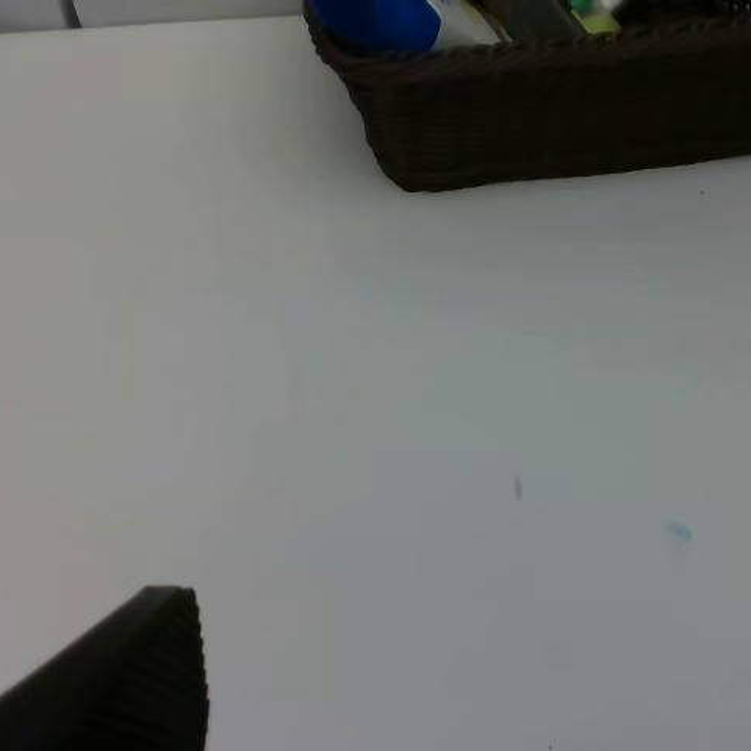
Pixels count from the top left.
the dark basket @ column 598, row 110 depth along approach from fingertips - 16 inches
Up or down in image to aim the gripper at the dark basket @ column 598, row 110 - up
